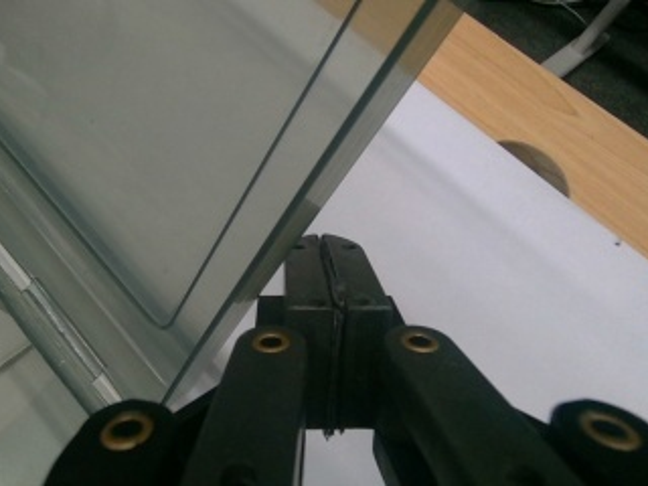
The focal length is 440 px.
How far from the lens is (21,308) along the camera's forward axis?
10.1 centimetres

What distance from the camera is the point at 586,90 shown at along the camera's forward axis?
1345 mm

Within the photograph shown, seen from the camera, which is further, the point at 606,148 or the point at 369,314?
the point at 606,148

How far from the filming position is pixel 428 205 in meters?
0.19

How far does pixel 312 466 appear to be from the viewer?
0.14 metres

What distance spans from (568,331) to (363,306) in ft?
0.44

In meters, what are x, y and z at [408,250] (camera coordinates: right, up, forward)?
(0.033, -0.003, 0.181)

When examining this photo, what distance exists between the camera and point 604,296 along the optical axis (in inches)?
7.49

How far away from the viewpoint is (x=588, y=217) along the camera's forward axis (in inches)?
8.20

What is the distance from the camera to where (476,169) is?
0.680ft

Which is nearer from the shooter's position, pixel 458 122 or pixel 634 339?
pixel 634 339

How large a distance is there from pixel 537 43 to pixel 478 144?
142.9 cm

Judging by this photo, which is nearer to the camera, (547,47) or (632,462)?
(632,462)

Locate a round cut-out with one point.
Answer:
(537,160)

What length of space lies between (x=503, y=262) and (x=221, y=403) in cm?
15.7

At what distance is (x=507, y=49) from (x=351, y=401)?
0.899ft

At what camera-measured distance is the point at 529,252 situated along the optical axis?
192mm

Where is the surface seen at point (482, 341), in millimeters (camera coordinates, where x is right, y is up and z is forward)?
(59, -37, 169)
